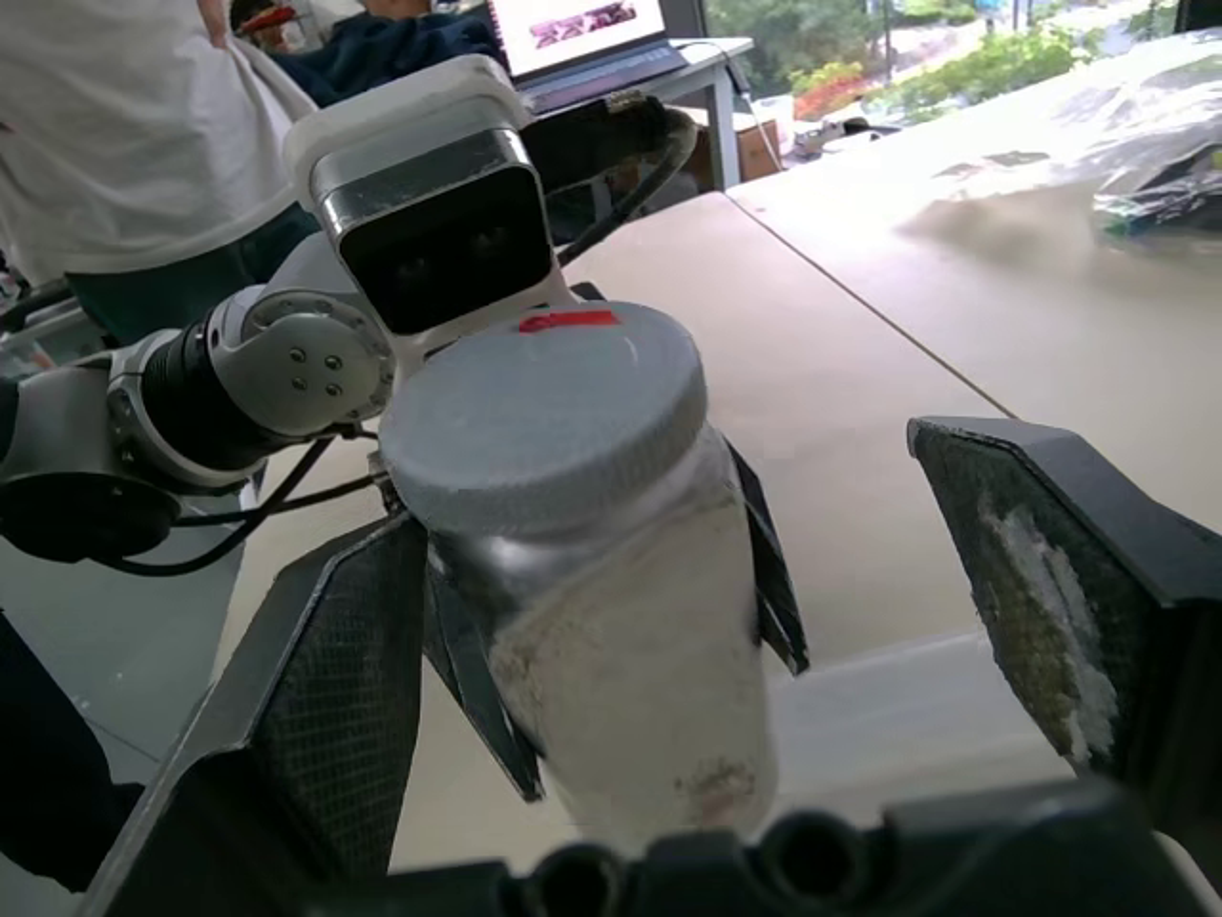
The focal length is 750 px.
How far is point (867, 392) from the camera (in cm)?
38.2
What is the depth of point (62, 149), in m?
0.916
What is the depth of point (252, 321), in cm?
24.4
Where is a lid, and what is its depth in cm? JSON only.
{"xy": [545, 419], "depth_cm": 9.2}
